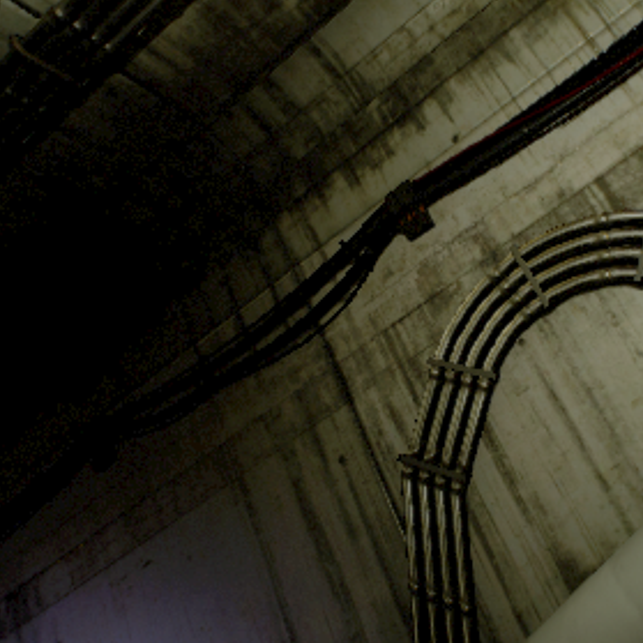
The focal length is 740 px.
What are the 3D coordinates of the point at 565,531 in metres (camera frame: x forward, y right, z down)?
(3.73, 1.32, 1.12)

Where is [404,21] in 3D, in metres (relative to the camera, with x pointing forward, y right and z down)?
(5.13, 0.62, -2.06)

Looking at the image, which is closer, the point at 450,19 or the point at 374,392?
the point at 374,392

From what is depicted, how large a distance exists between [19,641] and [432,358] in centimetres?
399

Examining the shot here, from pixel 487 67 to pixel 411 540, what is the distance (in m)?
3.04

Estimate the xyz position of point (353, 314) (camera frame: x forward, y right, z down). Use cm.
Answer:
(490, 25, -4)

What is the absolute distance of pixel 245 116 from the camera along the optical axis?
5.55 metres

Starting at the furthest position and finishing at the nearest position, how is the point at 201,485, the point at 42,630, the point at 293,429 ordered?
the point at 42,630 > the point at 201,485 > the point at 293,429

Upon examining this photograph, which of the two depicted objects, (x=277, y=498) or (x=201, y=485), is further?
(x=201, y=485)

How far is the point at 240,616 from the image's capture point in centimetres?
483

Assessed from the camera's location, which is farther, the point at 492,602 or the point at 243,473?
the point at 243,473

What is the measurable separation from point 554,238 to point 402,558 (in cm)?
207

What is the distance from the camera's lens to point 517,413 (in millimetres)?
4056

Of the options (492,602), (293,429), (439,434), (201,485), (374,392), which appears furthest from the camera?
(201,485)

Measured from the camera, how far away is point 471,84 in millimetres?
4811

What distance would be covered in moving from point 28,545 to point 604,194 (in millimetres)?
5075

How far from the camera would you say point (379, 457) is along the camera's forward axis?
452 centimetres

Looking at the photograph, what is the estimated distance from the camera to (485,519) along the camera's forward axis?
13.2ft

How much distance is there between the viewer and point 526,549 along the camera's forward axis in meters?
3.83

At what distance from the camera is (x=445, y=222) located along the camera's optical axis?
183 inches

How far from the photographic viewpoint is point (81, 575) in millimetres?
5761

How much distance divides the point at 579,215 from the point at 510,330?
0.79 m

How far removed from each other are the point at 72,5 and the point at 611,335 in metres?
3.50
